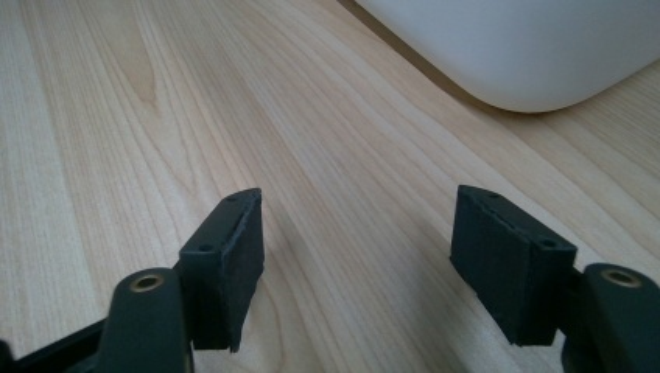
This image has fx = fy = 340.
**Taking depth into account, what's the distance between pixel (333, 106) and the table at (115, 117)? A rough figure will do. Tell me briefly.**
roughly 9 cm

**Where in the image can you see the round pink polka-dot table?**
I can't spot any round pink polka-dot table.

